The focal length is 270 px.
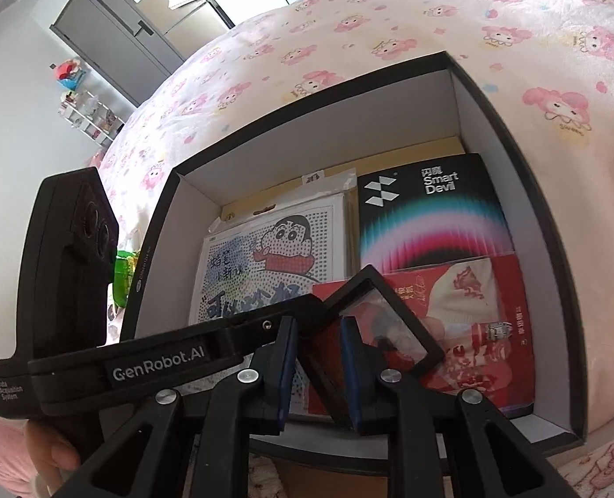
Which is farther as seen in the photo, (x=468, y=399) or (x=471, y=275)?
(x=471, y=275)

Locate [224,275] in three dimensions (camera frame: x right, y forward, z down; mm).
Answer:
(-80, 252, 26)

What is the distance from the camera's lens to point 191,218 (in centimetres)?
29.2

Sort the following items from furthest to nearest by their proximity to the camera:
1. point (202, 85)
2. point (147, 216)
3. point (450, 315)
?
1. point (202, 85)
2. point (147, 216)
3. point (450, 315)

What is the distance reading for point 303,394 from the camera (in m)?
0.160

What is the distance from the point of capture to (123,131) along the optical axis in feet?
3.145

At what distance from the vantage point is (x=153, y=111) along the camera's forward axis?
0.810 metres

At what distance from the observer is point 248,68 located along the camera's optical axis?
0.528 metres

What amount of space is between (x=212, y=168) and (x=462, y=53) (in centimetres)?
37.5

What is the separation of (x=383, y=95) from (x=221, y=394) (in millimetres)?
219

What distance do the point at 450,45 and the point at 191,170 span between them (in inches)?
16.11

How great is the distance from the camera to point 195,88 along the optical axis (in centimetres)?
65.2

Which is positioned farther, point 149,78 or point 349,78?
point 149,78

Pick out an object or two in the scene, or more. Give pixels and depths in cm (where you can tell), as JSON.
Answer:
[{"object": "small black-framed clear case", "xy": [381, 327]}, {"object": "open black box", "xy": [535, 226], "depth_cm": 9.0}, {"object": "red packet", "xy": [487, 318], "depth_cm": 12.5}]

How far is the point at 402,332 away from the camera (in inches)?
5.71

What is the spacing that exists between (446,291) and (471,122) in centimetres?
12.8

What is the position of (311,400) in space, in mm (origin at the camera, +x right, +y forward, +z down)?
(2, 154, 97)

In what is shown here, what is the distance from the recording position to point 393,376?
0.075 m
